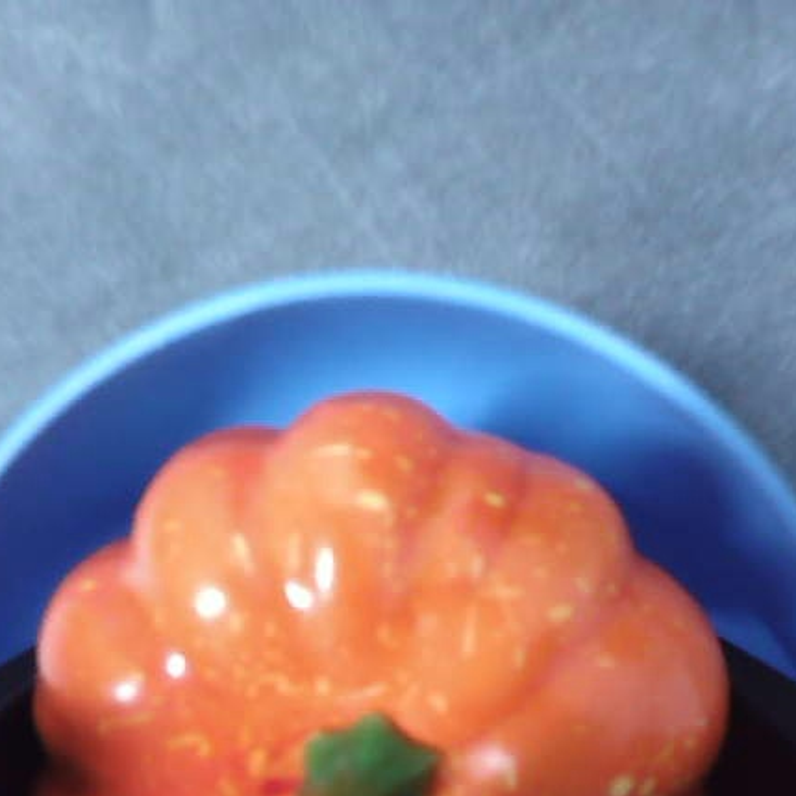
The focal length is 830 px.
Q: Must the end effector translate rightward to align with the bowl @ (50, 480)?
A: No.
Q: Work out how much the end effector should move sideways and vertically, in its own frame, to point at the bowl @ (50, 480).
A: 2.0in to the left, 0.8in up.
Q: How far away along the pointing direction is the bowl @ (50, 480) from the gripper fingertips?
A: Roughly 0.5in.
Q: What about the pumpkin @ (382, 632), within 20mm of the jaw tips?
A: No.
